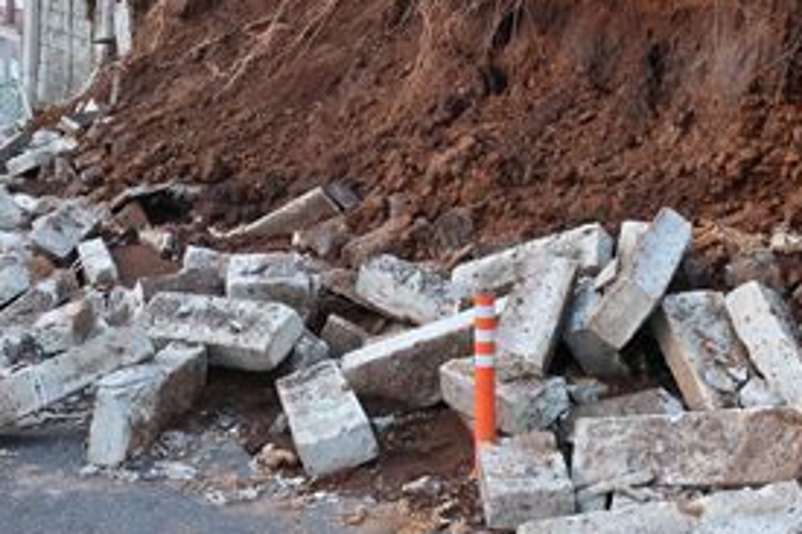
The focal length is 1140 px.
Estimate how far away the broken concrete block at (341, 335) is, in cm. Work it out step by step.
Endpoints: (325, 320), (366, 342)
True span ≈ 30.3 cm
Apparent span = √((366 − 325)² + (342 − 320)²) = 47 px
Depth = focal length × true span / apparent span = 1140 × 30.3 / 47 = 734.9 cm
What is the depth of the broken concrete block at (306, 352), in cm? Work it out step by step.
Endpoints: (282, 369), (330, 349)
True span ≈ 32.1 cm
Apparent span = √((330 − 282)² + (369 − 349)²) = 52 px
Depth = focal length × true span / apparent span = 1140 × 32.1 / 52 = 703.7 cm
